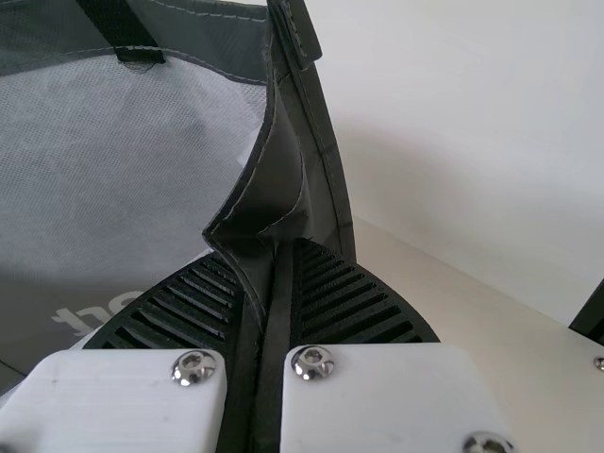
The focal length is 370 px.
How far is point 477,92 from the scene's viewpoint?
0.919 ft

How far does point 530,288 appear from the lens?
378mm

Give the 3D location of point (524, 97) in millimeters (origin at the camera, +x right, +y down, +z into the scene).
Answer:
(155, -90, 258)

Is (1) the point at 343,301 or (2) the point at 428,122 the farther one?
(2) the point at 428,122

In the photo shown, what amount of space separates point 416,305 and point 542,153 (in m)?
0.218

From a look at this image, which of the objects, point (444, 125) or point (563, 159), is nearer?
point (563, 159)

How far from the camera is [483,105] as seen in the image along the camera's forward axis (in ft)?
0.927

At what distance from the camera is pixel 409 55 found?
0.302 metres

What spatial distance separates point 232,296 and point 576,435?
38.2cm

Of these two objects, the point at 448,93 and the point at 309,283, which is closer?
the point at 309,283

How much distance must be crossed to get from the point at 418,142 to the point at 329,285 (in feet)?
0.964

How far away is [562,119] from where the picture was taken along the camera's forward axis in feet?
0.813

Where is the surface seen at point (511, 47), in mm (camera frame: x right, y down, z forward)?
(139, -118, 243)

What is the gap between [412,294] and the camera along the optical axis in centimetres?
43.7

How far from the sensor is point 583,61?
21.9cm

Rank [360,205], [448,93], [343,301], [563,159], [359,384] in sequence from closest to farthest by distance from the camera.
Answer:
[359,384] < [343,301] < [563,159] < [448,93] < [360,205]

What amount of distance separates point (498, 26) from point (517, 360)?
0.308 m

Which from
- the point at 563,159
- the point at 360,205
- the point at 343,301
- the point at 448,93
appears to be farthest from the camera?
the point at 360,205

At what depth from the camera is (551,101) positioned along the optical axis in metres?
0.245

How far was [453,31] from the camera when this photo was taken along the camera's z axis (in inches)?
10.36

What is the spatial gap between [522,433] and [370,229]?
27.6 cm

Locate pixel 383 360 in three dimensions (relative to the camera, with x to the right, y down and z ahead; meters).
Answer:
(0.014, 0.024, 0.065)
